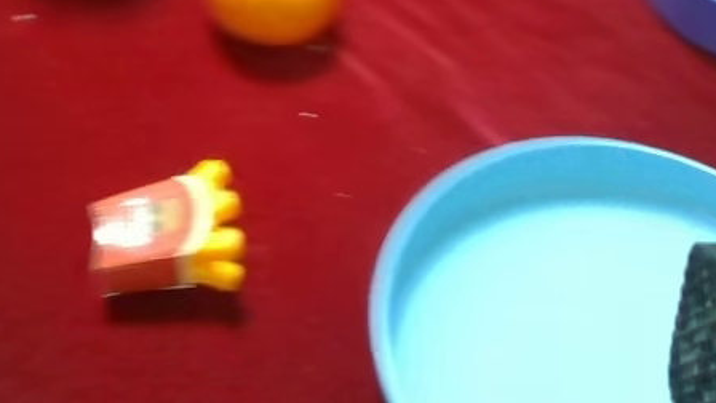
Prompt: Along the gripper's pointing direction, how far is the fingertip plane from the blue plate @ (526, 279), in m?
Response: 0.271

Prompt: Find the left/right offset of the blue plate relative to the tips of the gripper. Answer in m. Count left as positive.
Response: -0.119

